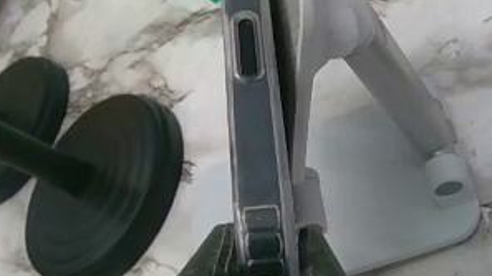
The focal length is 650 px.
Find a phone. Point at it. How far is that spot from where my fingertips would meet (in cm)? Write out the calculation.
Where the fingertips would meet: pixel (272, 243), depth: about 14.9 cm
Phone: pixel (265, 228), depth: about 11.6 cm
Forward = object depth - fingertip depth = 11.6 - 14.9 = -3.3 cm
Right of the fingertips: about 0.0 cm
Down from the fingertips: about -0.7 cm
Total distance = sqrt(forward^2 + right^2 + down^2) = sqrt((-3.3)^2 + 0.0^2 + (-0.7)^2) = 3.4 cm
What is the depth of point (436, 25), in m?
0.266
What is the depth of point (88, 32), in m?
0.459
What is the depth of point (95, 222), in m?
0.327
